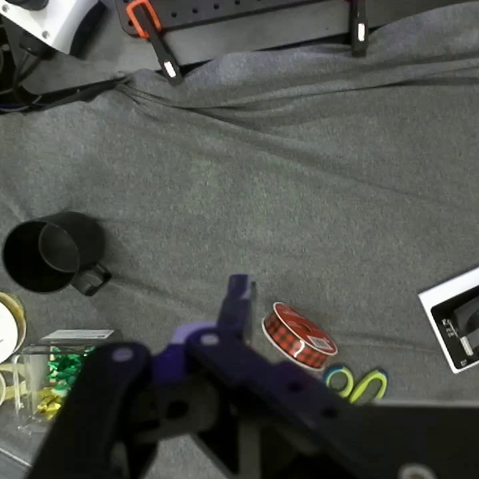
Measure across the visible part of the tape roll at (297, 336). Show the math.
True size ≈ 8.9 cm
Edge pixels: (268, 314), (326, 361)
Apparent size = √((326 - 268)² + (361 - 314)²) = 75 px
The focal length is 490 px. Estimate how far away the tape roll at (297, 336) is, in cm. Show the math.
Depth = focal length · true size / apparent size = 490 · 8.9 / 75 = 58.1 cm
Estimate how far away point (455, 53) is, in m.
0.60
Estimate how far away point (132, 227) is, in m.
0.63
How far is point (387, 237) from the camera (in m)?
0.65
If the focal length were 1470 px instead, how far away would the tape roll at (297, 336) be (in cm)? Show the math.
Depth = focal length · true size / apparent size = 1470 · 8.9 / 75 = 174.4 cm
